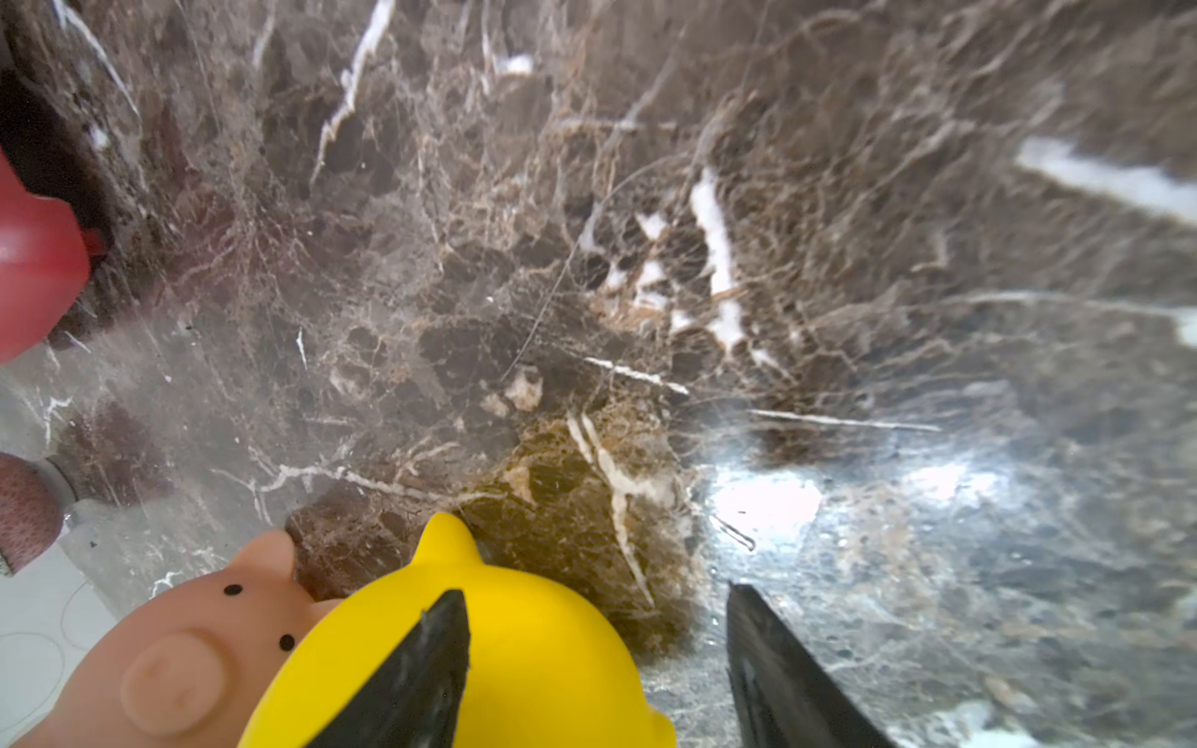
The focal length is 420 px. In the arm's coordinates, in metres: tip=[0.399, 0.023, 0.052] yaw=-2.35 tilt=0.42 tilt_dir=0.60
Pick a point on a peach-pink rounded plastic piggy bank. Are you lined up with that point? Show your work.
Peach-pink rounded plastic piggy bank: pixel (187, 647)
Going straight down, the gripper lands at: (653, 497)
Gap right in the picture: about -0.189 m
Gap up in the picture: about -0.092 m
Picture right, in the arm's axes = (cos(yaw), sin(yaw)) = (cos(-2.35), sin(-2.35)) = (-0.703, -0.711)
Picture up, in the arm's axes = (-sin(yaw), cos(yaw)) = (0.711, -0.703)
Move = gap right * picture right + gap up * picture up = -0.189 * (-0.703, -0.711) + (-0.092) * (0.711, -0.703) = (0.067, 0.199) m
New position = tip + move = (0.399, 0.023) + (0.067, 0.199) = (0.466, 0.222) m
Distance to move = sqrt(0.067^2 + 0.199^2) = 0.210 m
Lined up (within 0.02 m)? 0.210 >= 0.02, so no
